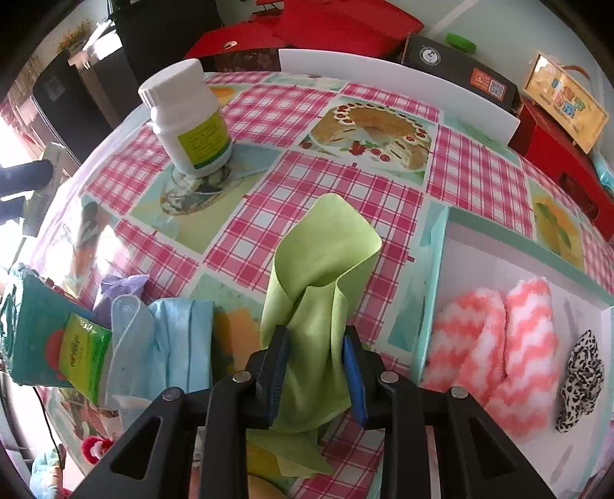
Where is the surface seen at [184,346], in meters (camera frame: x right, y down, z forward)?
(-0.064, 0.039, 0.104)

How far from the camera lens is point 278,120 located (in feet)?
0.691

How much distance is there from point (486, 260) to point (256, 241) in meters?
0.165

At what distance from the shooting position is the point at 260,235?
0.156 m

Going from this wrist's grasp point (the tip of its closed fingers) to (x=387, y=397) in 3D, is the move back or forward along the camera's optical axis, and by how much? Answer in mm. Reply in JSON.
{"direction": "back", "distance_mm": 61}

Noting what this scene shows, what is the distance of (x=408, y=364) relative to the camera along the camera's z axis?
4.65 inches

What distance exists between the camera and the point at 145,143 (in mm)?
215

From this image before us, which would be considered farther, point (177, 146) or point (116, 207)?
point (116, 207)

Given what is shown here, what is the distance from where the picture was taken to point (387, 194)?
0.166 meters

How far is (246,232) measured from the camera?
157 mm

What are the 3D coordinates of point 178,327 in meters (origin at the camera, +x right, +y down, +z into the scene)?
(-0.071, 0.031, 0.110)

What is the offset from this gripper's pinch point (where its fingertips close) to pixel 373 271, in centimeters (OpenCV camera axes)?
(3.7, -3.6, 1.2)

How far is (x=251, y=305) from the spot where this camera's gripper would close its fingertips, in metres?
0.041

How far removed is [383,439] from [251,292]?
4.61 inches

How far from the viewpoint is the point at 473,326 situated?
10.4 centimetres

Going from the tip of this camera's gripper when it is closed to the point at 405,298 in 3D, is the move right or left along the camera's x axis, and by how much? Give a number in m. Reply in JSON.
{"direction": "right", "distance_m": 0.056}

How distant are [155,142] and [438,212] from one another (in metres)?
0.316

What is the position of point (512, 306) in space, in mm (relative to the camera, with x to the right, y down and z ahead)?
(111, 20, 94)

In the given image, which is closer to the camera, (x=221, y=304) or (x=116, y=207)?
(x=221, y=304)

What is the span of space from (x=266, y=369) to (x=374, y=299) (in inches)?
3.11

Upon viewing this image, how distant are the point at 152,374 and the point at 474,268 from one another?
0.208 meters

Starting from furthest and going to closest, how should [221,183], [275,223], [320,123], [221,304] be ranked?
1. [320,123]
2. [221,183]
3. [275,223]
4. [221,304]

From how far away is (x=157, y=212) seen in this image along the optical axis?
172 millimetres

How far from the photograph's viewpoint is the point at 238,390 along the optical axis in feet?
0.221

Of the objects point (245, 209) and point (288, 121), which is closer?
point (245, 209)

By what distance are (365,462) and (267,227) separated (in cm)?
16.1

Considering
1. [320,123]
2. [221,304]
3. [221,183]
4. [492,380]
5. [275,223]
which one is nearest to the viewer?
[492,380]
